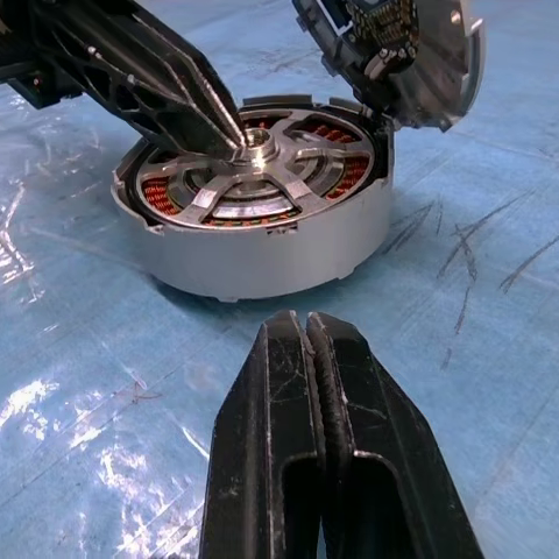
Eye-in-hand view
To place the round copper-wound motor housing at the lid, the robot would have to move it horizontally to the right in the image.
For the lid versus the round copper-wound motor housing in the camera frame, the vertical direction is up.
